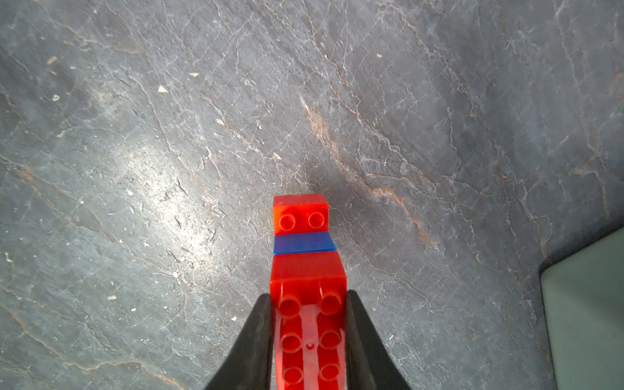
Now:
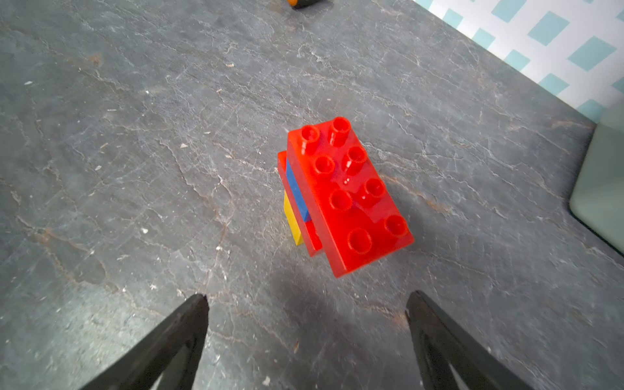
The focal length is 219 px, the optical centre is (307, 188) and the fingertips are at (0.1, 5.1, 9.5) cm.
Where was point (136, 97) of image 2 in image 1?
out of view
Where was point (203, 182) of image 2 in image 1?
[188, 151]
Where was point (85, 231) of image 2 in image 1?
[68, 179]
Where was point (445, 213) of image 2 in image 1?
[428, 245]
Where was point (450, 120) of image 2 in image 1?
[519, 139]
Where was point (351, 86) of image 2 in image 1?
[424, 36]
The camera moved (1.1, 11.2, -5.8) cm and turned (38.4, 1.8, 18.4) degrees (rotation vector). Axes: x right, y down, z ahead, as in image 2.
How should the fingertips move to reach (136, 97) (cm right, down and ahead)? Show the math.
Same point in image 1: out of view, so can't triangulate
Depth by eye: about 21.9 cm
Right of the camera: about -17.2 cm
Down from the camera: about -8.5 cm
Offset = (right, down, depth) - fingertips = (-17.2, -8.5, 21.9) - (0.1, 5.1, 9.5) = (-17.3, -13.6, 12.4) cm
Between the fingers? no
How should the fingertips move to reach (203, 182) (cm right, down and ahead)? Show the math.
Same point in image 1: (188, 151)
Lens distortion: small
Without the rotation = (188, 151) rotated by (-38.4, -1.8, -18.4) degrees = (175, 361)
Shift in y = 361 - 182 = 179 px
Pixels from centre = 361 - 188 = 173 px
Depth = (focal length * move down - pixels from centre * move ahead) / shift = (219 * 11.2 - 173 * (-5.8)) / 179 = (2452.8 - (-1003.4)) / 179 = 3456.2 / 179 = 19.3 cm
Right of the camera = (x - centre x) * depth / focal length = (203 - 307) * 19.3 / 219 = -9.2 cm
Down from the camera = (y - centre y) * depth / focal length = (182 - 188) * 19.3 / 219 = -0.5 cm
Offset = (right, down, depth) - fingertips = (-9.2, -0.5, 19.3) - (0.1, 5.1, 9.5) = (-9.3, -5.6, 9.8) cm
Between the fingers? no
